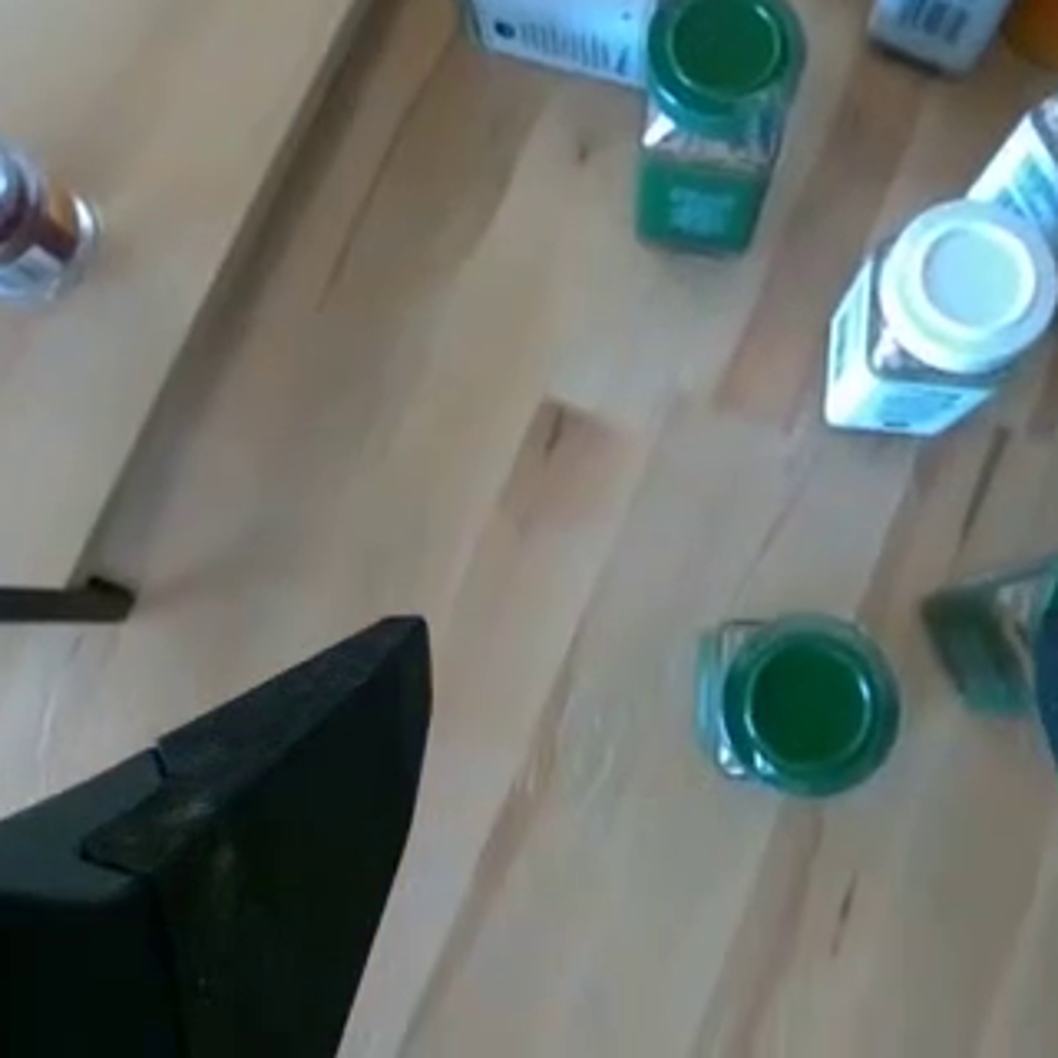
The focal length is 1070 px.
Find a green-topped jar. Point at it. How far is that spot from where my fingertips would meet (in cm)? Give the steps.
Where the fingertips would meet: at (724, 659), depth ≈ 11.0 cm
Green-topped jar: at (801, 699), depth ≈ 26.4 cm
Ahead = object depth - fingertip depth = 26.4 - 11.0 = 15.4 cm
Right of the fingertips ≈ 3.3 cm
Down from the fingertips ≈ 3.7 cm
Total distance = sqrt(ahead^2 + right^2 + down^2) = sqrt(15.4^2 + 3.3^2 + 3.7^2) = 16.2 cm
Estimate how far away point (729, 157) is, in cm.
31.5
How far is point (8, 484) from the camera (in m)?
0.34
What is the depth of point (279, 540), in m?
0.38
